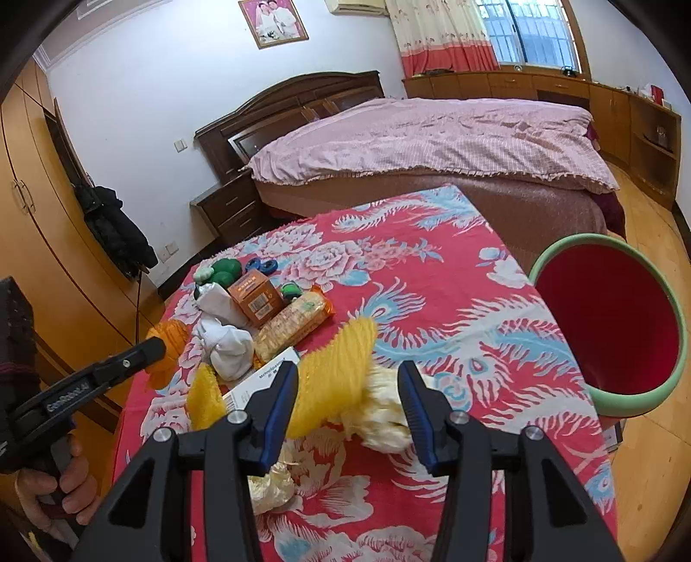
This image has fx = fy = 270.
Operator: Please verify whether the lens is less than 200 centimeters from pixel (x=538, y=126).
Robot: Yes
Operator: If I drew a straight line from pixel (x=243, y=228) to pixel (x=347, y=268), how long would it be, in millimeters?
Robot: 1642
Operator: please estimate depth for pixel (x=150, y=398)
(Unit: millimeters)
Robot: 275
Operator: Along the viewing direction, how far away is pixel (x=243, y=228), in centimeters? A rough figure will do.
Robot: 172
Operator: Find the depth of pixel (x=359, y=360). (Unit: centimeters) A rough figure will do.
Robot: 15
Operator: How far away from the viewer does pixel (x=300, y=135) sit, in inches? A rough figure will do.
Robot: 64
